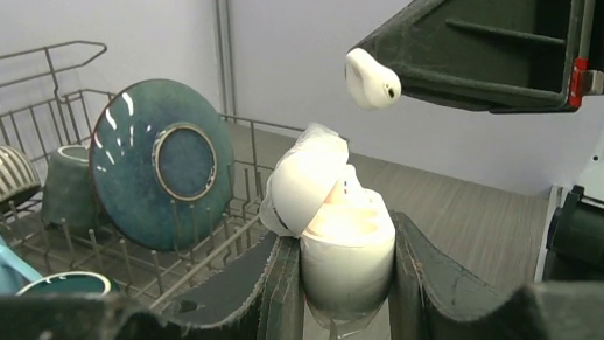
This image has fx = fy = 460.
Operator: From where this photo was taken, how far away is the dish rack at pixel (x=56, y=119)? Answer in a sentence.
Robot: The dish rack at pixel (x=56, y=119) sits about 0.689 metres away.
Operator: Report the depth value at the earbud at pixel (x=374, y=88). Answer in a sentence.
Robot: I'd say 0.148 metres.
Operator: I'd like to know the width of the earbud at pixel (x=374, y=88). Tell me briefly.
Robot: 0.016 metres wide.
